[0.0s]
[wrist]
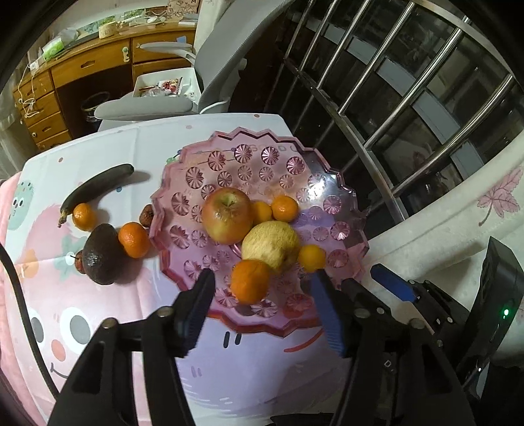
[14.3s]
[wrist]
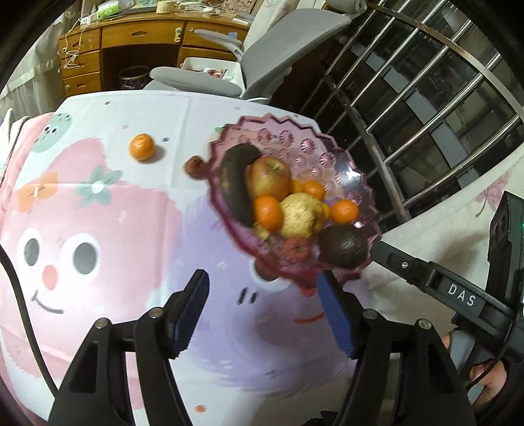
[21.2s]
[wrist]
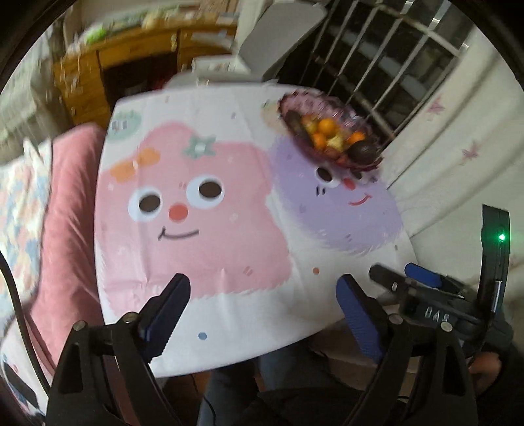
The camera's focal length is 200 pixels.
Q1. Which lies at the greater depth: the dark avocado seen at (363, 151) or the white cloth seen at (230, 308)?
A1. dark avocado

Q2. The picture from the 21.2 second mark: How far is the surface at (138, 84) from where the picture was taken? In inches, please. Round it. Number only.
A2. 42

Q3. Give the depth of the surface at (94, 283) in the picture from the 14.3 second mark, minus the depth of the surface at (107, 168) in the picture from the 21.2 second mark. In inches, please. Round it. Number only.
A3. -6

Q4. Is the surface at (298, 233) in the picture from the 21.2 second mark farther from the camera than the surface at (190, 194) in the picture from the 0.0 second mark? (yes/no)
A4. Yes

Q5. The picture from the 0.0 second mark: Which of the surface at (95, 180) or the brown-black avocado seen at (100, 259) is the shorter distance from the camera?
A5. brown-black avocado seen at (100, 259)

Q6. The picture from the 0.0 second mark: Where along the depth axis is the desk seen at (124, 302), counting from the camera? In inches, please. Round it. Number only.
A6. 8

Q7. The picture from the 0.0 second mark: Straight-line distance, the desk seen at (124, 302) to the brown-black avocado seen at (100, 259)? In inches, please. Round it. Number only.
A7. 3

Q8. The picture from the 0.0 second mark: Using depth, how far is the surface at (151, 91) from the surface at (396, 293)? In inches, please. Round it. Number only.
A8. 34

